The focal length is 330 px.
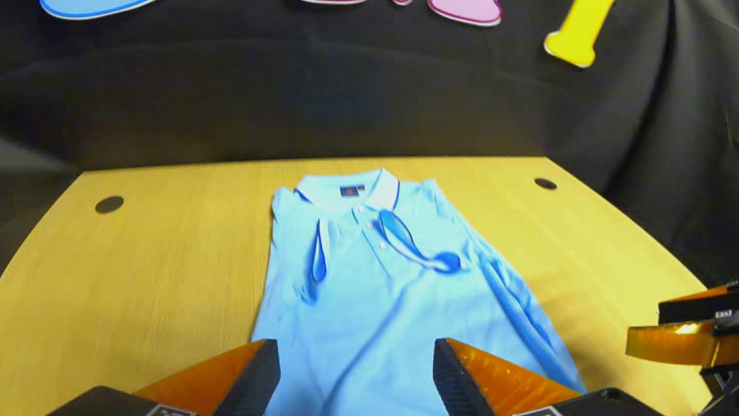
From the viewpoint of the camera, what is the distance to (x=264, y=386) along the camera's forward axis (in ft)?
0.364

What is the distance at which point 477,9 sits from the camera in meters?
0.397

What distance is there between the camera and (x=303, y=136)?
53.5 cm

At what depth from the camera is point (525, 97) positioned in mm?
558

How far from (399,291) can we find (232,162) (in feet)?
1.368

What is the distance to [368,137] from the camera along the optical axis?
56.5 cm

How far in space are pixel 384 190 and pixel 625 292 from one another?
1.423ft

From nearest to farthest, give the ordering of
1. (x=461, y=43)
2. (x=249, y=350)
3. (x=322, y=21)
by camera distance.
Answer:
(x=249, y=350)
(x=322, y=21)
(x=461, y=43)

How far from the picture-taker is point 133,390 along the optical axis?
18.1 centimetres

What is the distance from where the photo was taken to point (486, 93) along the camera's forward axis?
0.537m

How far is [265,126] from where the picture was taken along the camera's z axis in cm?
50.0

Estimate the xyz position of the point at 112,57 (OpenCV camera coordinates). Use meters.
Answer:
(-0.364, -0.243, 0.300)

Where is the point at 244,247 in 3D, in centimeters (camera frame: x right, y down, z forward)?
(-15.5, 5.7, 37.8)

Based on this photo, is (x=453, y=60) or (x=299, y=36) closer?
(x=299, y=36)

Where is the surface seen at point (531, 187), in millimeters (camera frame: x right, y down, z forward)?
(331, -46, 600)

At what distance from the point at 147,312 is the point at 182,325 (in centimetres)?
4.7

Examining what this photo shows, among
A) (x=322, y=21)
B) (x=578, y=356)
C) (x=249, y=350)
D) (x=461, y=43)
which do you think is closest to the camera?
(x=249, y=350)

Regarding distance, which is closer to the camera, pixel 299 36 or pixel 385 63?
pixel 299 36

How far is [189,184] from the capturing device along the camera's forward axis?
0.486m

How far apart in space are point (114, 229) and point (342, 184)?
37.5cm

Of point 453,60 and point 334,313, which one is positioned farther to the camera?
point 453,60

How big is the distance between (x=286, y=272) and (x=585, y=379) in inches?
14.32

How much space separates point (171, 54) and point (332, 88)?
25.8cm
